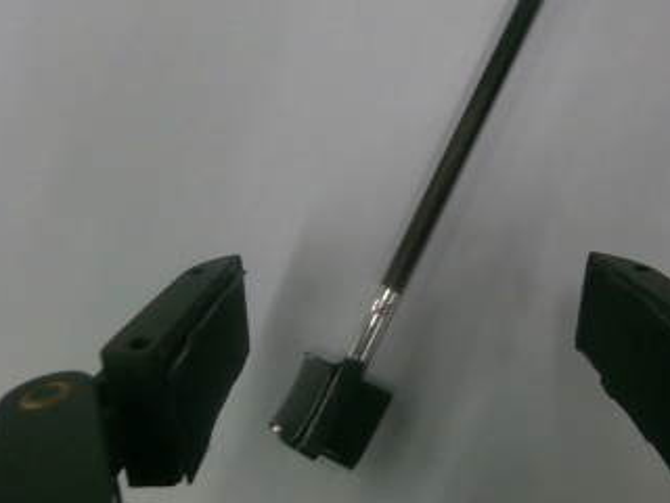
Check whether the distance from the camera to the thin black brush at 428,210 is below 3 inches.
=> no
Check whether the distance from the camera to point 340,244 is below 10 inches.
=> yes
Check whether the distance from the camera to point 541,202 is below 9 inches.
=> yes
Check whether the distance from the camera to point 235,45 is below 12 inches.
=> yes
Check whether the distance from the camera to point 520,172 is below 8 inches.
=> yes
Check whether the distance from the camera to point 76,139 is below 11 inches.
=> yes
Looking at this photo, what's the depth of point 405,59?
=> About 4.8 inches from the camera.
What is the distance between the camera and point 5,57?
=> 5.5 inches from the camera.
